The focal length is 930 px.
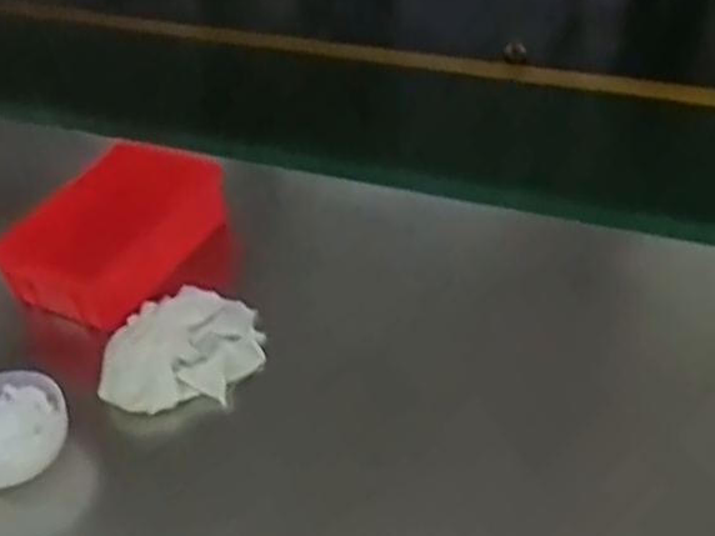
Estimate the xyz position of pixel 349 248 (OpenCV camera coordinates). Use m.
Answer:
(-0.008, -0.020, 0.935)

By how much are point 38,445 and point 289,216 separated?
340 millimetres

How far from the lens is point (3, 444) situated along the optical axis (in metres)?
0.70

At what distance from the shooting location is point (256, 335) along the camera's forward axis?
2.626 ft

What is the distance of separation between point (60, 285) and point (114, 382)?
0.569ft

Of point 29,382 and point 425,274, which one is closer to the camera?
point 29,382

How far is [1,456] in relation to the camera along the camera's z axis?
2.288 ft

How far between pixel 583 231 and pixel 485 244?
4.65 inches

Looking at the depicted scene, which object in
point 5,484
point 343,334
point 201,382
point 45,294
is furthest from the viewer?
point 343,334

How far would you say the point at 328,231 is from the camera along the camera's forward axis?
936 mm

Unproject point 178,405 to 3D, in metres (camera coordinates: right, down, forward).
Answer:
(-0.143, 0.109, 0.741)

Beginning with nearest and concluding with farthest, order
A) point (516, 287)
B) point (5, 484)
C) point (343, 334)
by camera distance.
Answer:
point (5, 484) < point (343, 334) < point (516, 287)

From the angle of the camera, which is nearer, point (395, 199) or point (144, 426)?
point (144, 426)

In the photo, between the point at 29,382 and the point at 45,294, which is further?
the point at 45,294

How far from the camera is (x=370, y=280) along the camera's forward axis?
3.129 ft

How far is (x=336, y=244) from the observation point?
36.81 inches

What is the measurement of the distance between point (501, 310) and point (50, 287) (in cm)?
49.7

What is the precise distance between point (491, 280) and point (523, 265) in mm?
39

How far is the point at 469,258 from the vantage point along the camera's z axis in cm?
105.1

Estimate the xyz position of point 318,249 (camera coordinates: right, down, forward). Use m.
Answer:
(-0.039, -0.019, 0.928)

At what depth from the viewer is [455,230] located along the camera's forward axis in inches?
40.90

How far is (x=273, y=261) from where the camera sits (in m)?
0.92

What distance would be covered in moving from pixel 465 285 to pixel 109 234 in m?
0.39
